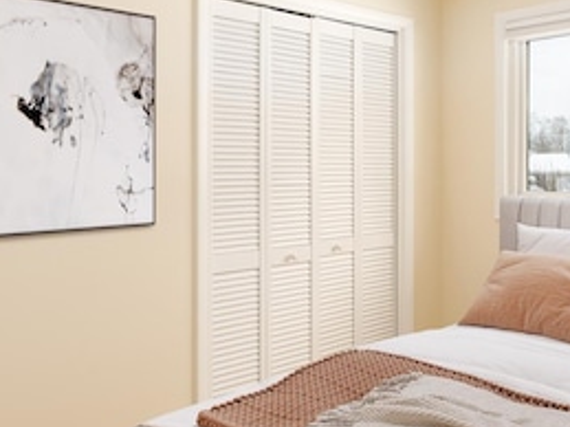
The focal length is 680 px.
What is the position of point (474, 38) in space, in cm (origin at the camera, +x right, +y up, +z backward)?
(116, 107, -398)

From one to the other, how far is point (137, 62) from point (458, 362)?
5.88ft

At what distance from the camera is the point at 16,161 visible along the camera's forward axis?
8.81 feet

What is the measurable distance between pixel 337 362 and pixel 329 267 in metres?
1.37

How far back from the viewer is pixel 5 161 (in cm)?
266

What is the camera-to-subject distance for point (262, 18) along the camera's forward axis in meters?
3.38

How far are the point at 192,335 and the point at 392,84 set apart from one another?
74.1 inches

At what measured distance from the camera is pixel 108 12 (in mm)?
2859

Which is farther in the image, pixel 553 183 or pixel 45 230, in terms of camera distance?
pixel 553 183

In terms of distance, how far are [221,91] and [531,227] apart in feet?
5.59

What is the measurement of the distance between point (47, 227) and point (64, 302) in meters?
0.31

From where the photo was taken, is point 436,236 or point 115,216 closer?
point 115,216

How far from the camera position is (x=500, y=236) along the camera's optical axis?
3645mm

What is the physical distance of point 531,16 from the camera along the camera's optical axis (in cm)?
360

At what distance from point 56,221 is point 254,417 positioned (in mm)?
1238

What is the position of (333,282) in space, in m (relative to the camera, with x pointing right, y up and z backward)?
(0.29, -0.38, -3.80)

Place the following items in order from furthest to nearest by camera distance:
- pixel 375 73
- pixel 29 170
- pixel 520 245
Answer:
1. pixel 375 73
2. pixel 520 245
3. pixel 29 170

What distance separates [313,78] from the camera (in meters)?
3.60

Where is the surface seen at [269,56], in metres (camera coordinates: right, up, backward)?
(-0.06, 0.79, -3.40)

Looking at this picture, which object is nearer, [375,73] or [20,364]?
[20,364]

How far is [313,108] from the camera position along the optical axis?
362 centimetres

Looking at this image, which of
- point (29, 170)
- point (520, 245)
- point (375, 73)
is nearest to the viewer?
point (29, 170)

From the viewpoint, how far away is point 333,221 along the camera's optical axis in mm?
3773
